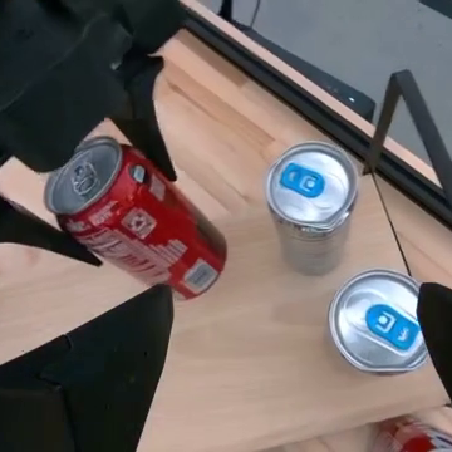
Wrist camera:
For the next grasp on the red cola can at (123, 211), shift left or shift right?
Left.
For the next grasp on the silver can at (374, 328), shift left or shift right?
Right.
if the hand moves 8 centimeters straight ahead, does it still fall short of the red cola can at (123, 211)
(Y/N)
Y.
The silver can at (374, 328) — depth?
20.1 centimeters.
